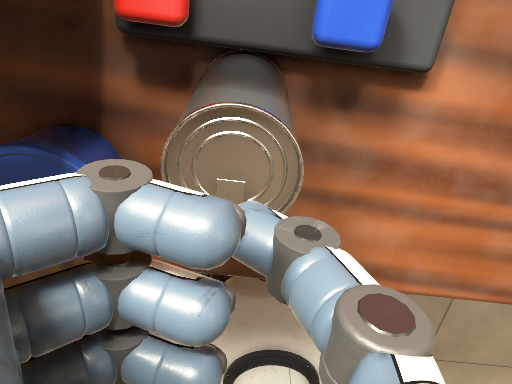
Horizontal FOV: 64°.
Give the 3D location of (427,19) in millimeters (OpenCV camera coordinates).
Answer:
(111, -112, 265)

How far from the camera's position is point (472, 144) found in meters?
0.322

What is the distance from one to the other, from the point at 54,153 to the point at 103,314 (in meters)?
0.193

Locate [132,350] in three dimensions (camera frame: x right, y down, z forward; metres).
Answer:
(-0.032, 0.041, 0.106)

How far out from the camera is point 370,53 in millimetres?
276

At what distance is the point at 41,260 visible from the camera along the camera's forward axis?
3.05 inches

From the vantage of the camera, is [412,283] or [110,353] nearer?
[110,353]

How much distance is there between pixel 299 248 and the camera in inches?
4.33

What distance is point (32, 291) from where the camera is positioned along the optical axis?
0.282ft

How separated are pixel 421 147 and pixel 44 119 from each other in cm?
29.6

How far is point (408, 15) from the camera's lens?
264mm

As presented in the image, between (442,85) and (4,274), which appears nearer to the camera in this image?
(4,274)

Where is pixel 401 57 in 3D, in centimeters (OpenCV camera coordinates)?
(9.9, -9.1, 27.7)

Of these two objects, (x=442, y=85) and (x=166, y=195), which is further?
(x=442, y=85)

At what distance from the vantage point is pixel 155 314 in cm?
9.3

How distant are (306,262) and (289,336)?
713mm

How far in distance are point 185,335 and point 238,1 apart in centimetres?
22.9

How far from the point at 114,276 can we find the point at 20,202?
0.092ft

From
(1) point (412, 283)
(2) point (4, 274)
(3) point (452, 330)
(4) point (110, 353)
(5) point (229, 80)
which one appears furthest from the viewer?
(3) point (452, 330)

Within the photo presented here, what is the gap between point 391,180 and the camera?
33.9 cm

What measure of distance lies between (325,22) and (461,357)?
174.2 cm

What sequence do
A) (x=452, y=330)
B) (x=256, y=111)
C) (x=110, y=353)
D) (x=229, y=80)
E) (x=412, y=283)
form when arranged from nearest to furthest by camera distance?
(x=110, y=353), (x=256, y=111), (x=229, y=80), (x=412, y=283), (x=452, y=330)

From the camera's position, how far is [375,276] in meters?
0.388
